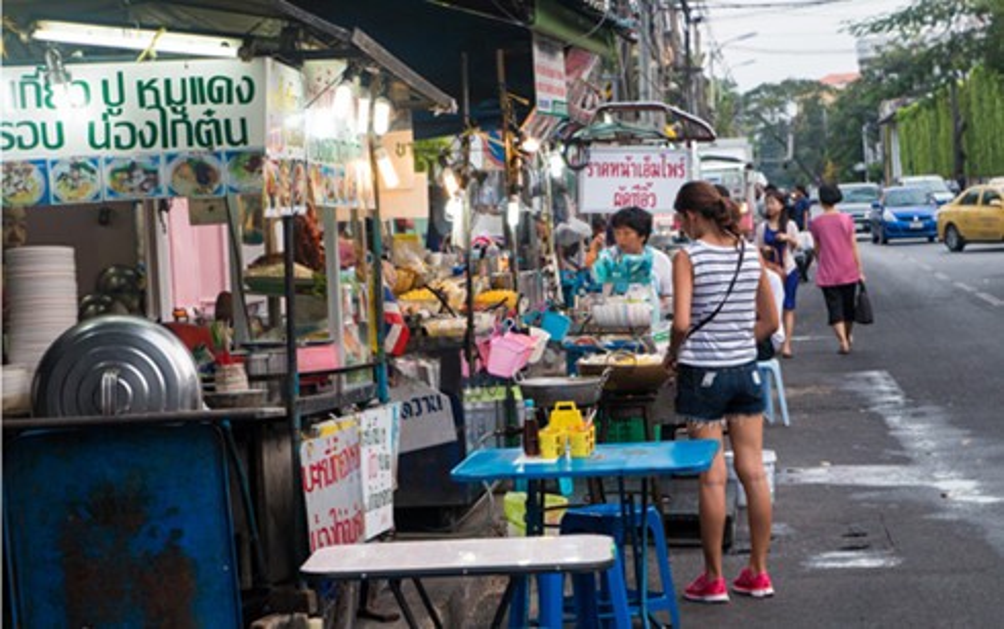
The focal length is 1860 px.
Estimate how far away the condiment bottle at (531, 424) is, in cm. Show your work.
Edge pixels: (530, 399), (531, 456)
Real size: about 23.7 cm
Apparent size = sqrt((531 - 530)^2 + (456 - 399)^2) = 57 px
Distance from the camera = focal length * real size / apparent size = 1860 * 23.7 / 57 = 773.4 cm
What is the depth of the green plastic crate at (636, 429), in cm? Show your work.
Edge pixels: (606, 431), (660, 428)
Real size: about 30.3 cm
Apparent size = sqrt((660 - 606)^2 + (431 - 428)^2) = 54 px
Distance from the camera = focal length * real size / apparent size = 1860 * 30.3 / 54 = 1043.7 cm
